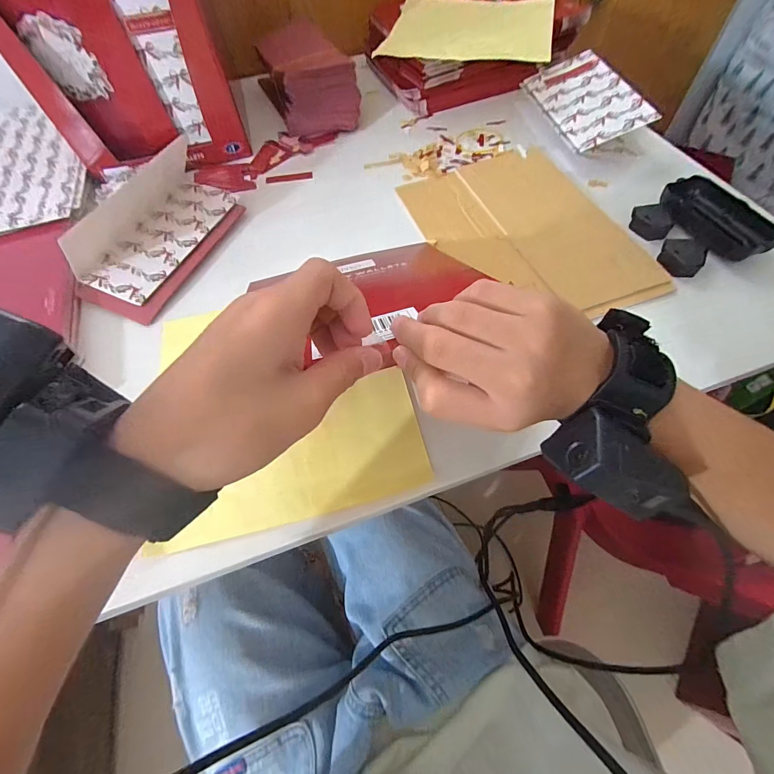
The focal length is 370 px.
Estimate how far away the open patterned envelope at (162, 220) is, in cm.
39.5
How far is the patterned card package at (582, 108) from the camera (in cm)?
45.6
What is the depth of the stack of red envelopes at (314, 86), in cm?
52.4
